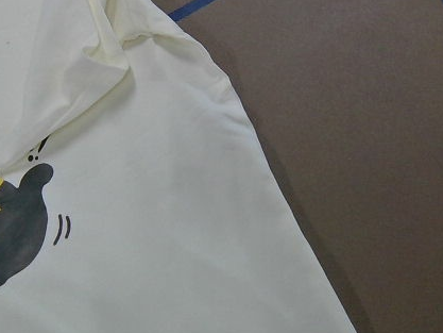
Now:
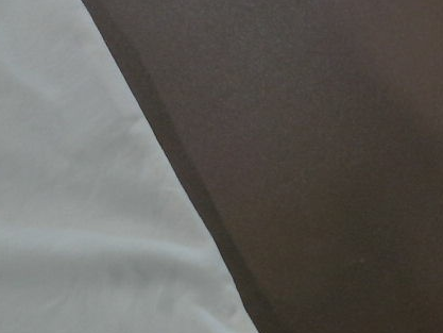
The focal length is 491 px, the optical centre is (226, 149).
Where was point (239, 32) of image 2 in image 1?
[433, 277]
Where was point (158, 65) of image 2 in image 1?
[369, 298]
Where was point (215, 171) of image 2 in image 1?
out of view
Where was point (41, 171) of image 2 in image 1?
out of view
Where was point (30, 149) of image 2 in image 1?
out of view
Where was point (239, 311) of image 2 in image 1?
out of view
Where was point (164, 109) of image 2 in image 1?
out of view
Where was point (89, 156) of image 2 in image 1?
out of view
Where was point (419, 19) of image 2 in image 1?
out of view
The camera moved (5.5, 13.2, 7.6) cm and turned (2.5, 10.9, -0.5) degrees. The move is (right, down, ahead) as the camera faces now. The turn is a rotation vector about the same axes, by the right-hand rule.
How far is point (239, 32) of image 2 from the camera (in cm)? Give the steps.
Same point in image 1: (433, 277)
Lens distortion: small
Corrected for the turn = (433, 277) rotated by (-2.5, -10.9, 0.5) degrees = (331, 293)
Shift in y = 293 - 32 = 261 px
Pixels from centre = 293 - 149 = 144 px
Depth = (focal length * move down - pixels from centre * move ahead) / shift = (491 * 13.2 - 144 * 7.6) / 261 = (6481.2 - 1094.4) / 261 = 5386.8 / 261 = 20.6 cm
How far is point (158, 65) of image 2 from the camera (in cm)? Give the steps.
Same point in image 1: (369, 298)
Lens distortion: small
Corrected for the turn = (369, 298) rotated by (-2.5, -10.9, 0.5) degrees = (272, 317)
Shift in y = 317 - 65 = 252 px
Pixels from centre = 317 - 149 = 168 px
Depth = (focal length * move down - pixels from centre * move ahead) / shift = (491 * 13.2 - 168 * 7.6) / 252 = (6481.2 - 1276.8) / 252 = 5204.4 / 252 = 20.7 cm
